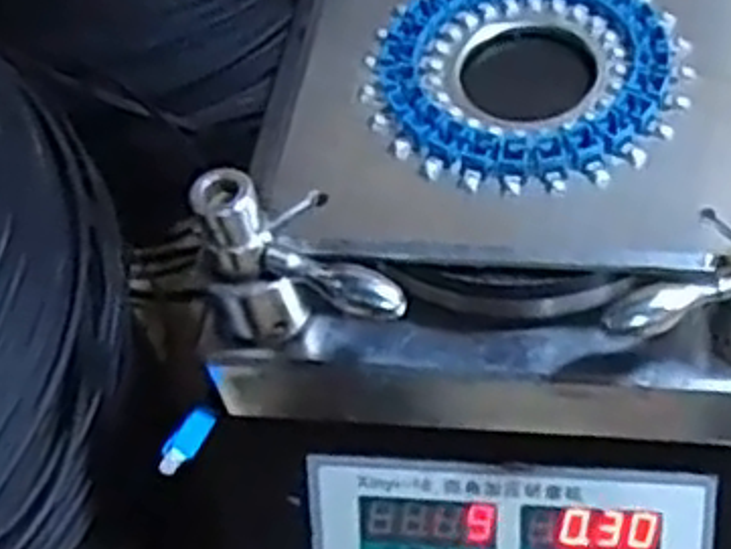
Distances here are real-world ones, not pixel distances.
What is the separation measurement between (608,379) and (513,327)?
37mm

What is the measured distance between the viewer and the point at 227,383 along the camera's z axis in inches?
17.21

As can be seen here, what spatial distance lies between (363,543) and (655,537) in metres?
0.112

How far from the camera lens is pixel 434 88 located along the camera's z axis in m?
0.426

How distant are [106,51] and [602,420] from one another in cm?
37.0

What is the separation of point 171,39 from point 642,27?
324mm

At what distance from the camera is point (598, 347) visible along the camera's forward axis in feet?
1.295

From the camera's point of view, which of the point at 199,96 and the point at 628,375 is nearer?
the point at 628,375

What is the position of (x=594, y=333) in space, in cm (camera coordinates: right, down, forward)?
(7.8, 2.0, 39.6)

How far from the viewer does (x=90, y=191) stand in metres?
0.513

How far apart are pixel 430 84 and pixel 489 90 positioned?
0.075ft

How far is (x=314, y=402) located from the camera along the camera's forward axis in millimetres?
440

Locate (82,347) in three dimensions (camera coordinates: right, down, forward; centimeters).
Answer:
(-10.7, 2.8, 47.4)

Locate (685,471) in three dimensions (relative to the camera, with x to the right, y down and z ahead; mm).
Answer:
(116, 72, 419)

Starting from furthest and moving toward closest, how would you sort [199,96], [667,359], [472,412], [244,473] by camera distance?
[199,96], [244,473], [472,412], [667,359]

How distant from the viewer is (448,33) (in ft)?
1.462

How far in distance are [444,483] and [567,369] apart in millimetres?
75

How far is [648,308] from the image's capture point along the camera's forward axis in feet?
1.201

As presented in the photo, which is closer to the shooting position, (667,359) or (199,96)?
(667,359)

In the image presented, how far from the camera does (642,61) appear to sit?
419 millimetres

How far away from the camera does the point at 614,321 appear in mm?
369

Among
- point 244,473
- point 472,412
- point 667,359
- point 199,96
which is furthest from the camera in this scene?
point 199,96
